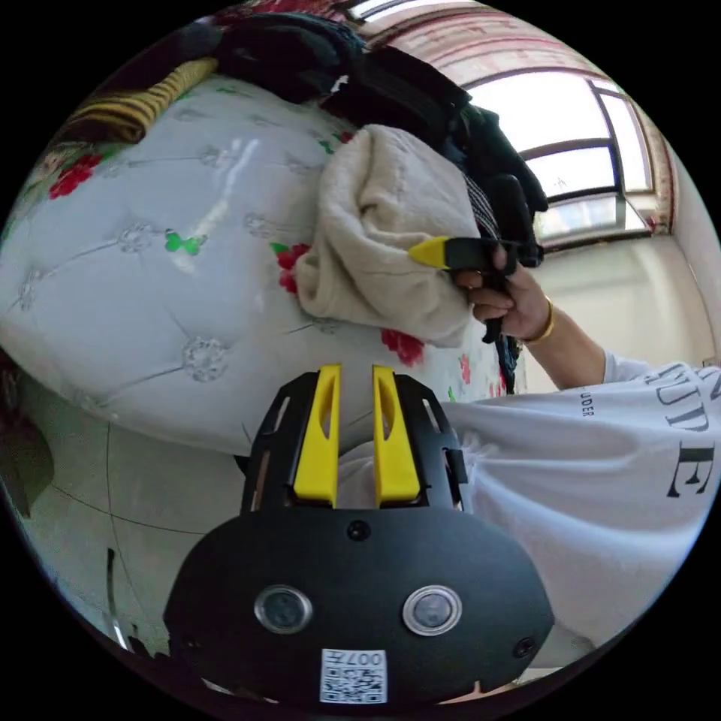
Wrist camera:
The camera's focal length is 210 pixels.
Q: In this picture, how far from the camera is point [384, 517] (cm)? Number only.
A: 4.9
